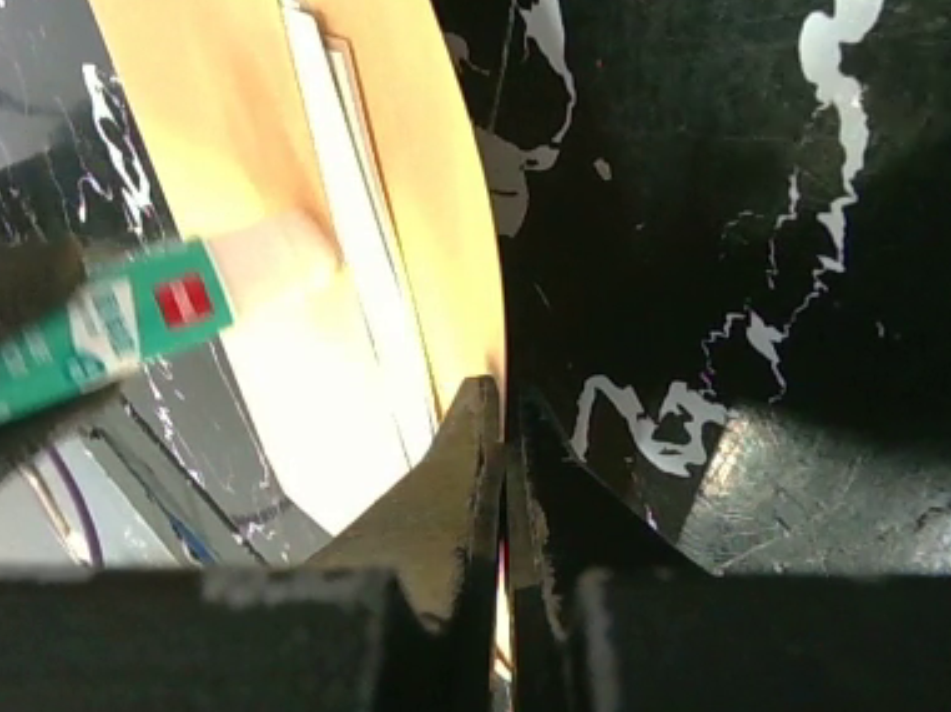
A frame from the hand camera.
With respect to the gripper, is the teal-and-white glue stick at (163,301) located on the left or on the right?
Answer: left
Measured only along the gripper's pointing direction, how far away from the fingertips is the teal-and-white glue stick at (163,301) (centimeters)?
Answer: 2.6
